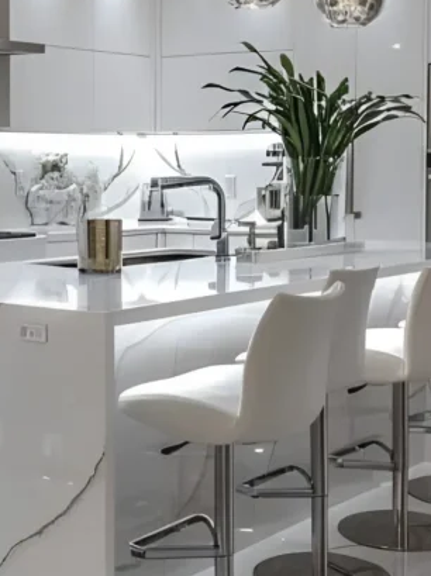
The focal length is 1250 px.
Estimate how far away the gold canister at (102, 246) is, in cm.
368.6
